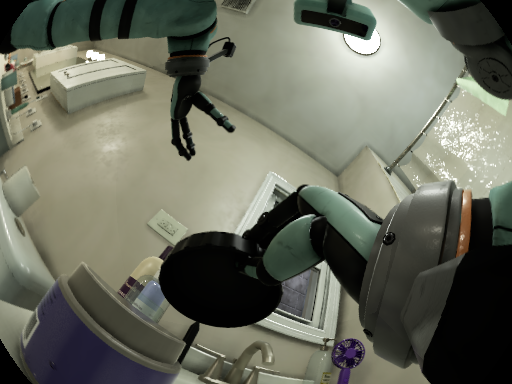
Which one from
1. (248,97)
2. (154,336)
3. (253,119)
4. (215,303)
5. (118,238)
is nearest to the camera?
(154,336)

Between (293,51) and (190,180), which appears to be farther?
(293,51)

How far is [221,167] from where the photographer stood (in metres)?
0.878

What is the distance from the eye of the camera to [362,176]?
1122mm

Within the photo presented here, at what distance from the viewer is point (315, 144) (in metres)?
1.461

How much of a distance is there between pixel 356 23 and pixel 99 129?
110.7cm

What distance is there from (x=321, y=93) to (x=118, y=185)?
1453 millimetres

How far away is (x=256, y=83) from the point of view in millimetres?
1320

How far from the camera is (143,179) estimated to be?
61.2cm

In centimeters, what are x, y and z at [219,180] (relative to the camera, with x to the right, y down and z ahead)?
(-16.9, -5.3, 81.1)

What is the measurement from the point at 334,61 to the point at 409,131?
2.826 ft

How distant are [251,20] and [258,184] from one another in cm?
138.4

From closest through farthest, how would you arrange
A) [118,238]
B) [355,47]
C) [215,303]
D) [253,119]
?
[215,303] < [118,238] < [355,47] < [253,119]

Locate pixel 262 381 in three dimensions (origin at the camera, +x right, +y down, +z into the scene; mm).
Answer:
(19, 550, 304)

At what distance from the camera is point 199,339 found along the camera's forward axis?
35.6cm

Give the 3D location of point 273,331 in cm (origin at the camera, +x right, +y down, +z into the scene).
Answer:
(5.7, 45.8, 45.7)

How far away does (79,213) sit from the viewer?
386 millimetres

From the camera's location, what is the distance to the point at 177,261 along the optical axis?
0.141 meters

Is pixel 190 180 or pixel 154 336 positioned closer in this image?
pixel 154 336

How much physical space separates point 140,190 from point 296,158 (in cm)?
112.6

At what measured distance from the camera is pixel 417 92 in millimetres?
853

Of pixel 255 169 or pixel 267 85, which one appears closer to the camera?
pixel 255 169

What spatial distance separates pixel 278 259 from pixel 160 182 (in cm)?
69.2
